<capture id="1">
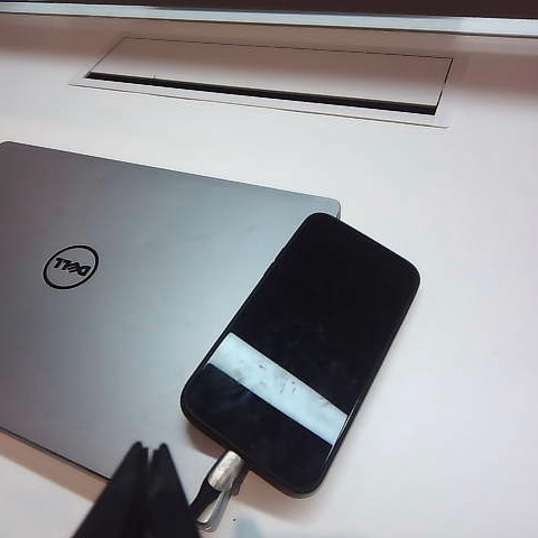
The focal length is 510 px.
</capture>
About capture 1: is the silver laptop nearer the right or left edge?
left

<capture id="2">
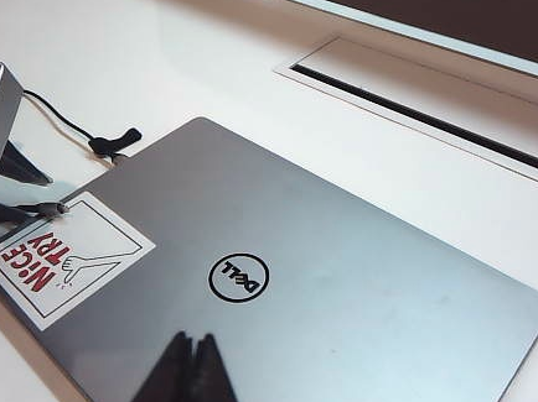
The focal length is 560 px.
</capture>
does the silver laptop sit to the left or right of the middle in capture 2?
right

